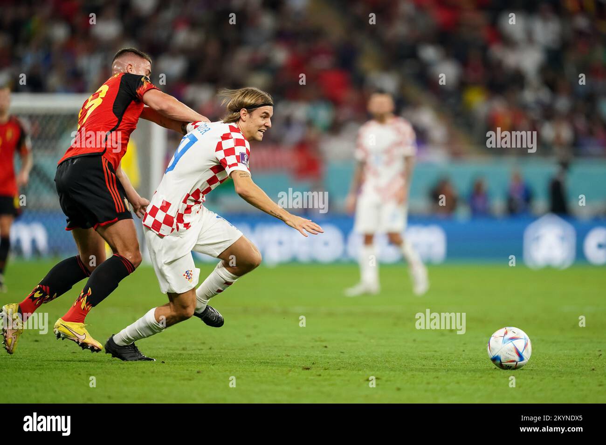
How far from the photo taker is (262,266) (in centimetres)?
1638

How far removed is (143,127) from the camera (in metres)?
16.3

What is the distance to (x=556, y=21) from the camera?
76.1 ft

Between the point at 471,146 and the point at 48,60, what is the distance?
10.2 m

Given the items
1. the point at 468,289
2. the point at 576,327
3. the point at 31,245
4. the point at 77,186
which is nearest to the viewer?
the point at 77,186

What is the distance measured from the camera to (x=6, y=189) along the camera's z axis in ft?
37.3

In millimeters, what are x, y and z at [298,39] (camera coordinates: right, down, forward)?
(-127, -4748, 22547)

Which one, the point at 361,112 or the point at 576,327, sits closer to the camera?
the point at 576,327

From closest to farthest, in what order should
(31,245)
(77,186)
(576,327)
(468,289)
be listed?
(77,186) < (576,327) < (468,289) < (31,245)

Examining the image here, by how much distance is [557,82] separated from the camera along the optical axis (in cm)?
2189

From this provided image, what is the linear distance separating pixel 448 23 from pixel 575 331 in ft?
53.5

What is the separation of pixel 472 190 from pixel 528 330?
9.81 m

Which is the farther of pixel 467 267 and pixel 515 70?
pixel 515 70

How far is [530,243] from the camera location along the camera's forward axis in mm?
17172

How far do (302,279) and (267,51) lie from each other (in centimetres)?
988

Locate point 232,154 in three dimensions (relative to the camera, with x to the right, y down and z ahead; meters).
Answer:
(-0.47, -0.45, 5.81)

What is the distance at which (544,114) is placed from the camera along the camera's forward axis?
21.1m

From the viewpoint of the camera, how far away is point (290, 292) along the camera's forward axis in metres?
11.8

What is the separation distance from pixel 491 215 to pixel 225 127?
42.1 ft

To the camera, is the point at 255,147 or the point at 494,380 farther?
the point at 255,147

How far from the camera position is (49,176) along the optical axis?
1620cm

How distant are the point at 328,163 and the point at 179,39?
6653mm

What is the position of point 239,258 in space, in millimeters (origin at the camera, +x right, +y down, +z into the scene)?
(-462, 261, 6352)
